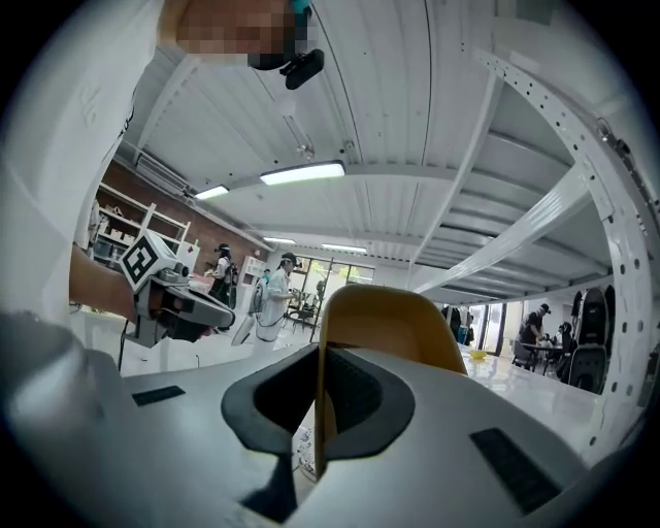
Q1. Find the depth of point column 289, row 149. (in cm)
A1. approx. 176.1 cm

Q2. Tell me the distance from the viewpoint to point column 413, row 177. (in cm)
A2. approx. 158.2 cm

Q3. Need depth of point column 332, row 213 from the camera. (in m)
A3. approx. 3.137 m

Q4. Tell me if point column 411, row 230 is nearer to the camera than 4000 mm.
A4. yep

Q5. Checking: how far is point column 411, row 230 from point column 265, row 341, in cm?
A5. approx. 321.6 cm

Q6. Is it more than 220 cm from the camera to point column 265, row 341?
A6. nope

